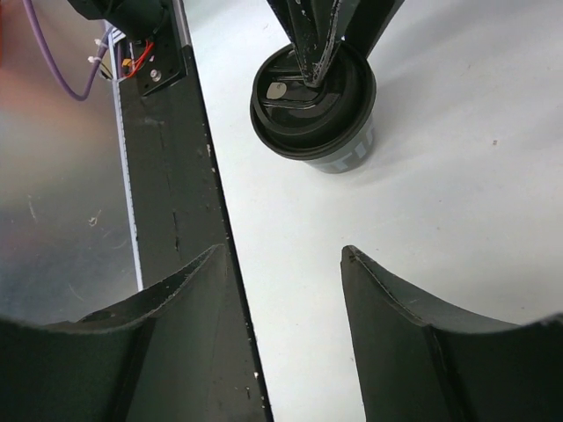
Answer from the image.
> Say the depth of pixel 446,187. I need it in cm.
approx. 27.7 centimeters
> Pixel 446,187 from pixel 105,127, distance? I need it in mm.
approx. 425 millimeters
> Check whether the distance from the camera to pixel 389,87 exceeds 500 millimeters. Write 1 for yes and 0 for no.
0
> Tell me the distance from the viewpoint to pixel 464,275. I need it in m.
approx. 0.261 meters
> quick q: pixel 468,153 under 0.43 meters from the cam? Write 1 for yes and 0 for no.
1
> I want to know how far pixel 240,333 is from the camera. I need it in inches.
approx. 12.9 inches
